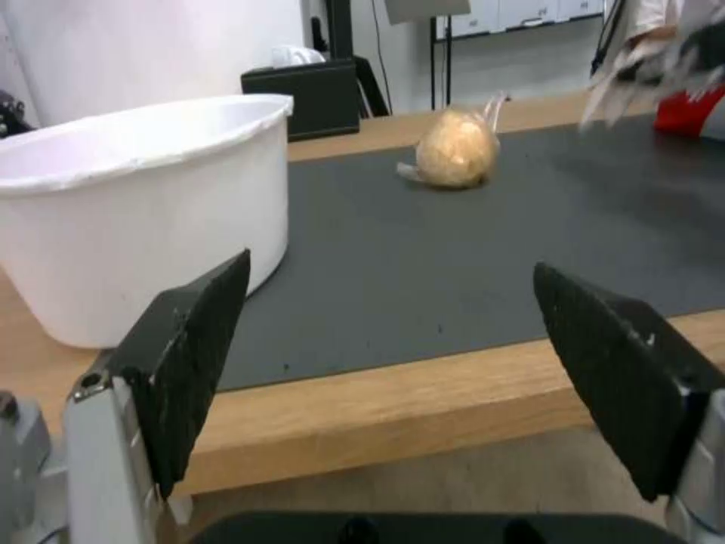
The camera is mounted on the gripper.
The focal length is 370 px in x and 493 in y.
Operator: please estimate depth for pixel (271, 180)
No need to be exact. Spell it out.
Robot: twenty-six centimetres
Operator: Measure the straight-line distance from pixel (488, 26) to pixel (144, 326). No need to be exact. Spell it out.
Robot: three hundred eleven centimetres
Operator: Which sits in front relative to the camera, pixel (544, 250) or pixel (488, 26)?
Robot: pixel (544, 250)
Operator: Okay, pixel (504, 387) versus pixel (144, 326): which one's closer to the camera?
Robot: pixel (144, 326)
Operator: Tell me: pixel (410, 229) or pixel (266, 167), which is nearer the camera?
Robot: pixel (266, 167)
